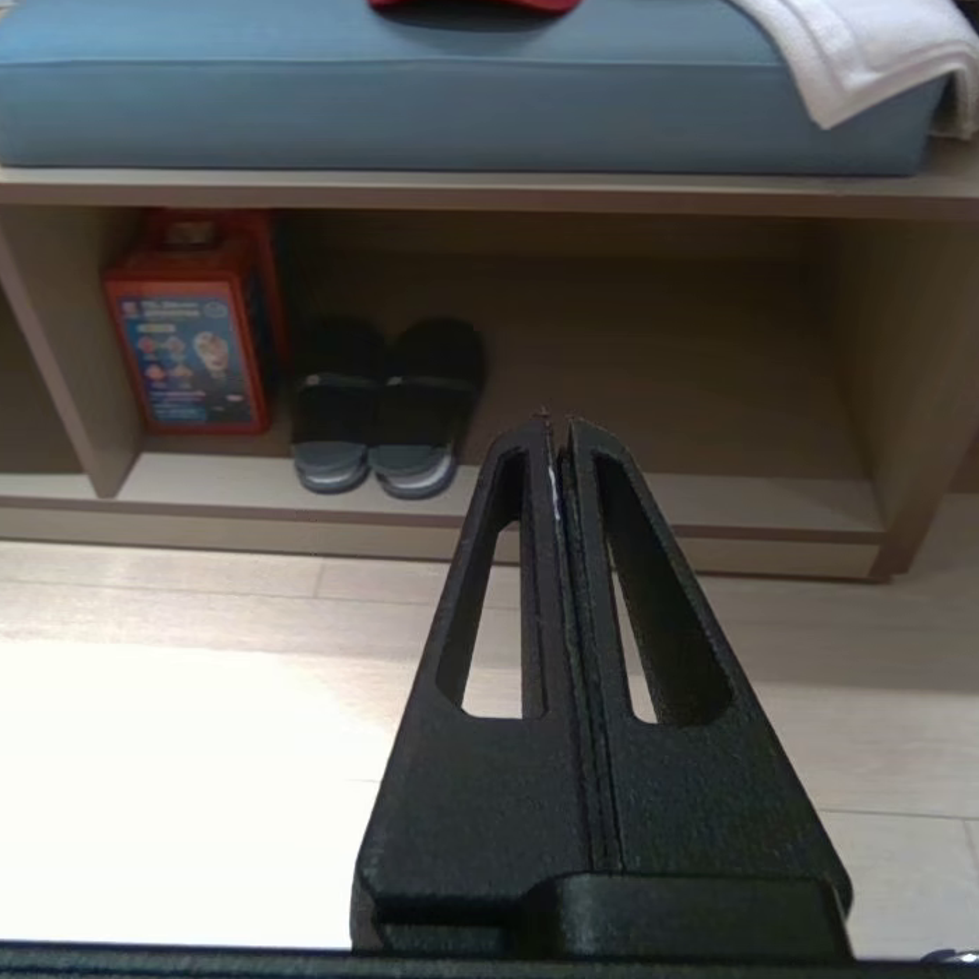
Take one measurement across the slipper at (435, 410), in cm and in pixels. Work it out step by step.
Physical size ≈ 10.1 cm
Endpoints: (380, 398), (470, 418)
Size in the image = sqrt((470 - 380)^2 + (418 - 398)^2) = 92 px
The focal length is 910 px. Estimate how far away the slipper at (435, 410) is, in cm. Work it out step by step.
Depth = focal length * physical size / size in the image = 910 * 10.1 / 92 = 99.9 cm
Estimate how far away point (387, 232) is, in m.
1.246
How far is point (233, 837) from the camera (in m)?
0.773
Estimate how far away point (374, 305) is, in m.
1.180
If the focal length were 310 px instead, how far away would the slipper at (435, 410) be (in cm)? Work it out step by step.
Depth = focal length * physical size / size in the image = 310 * 10.1 / 92 = 34.0 cm
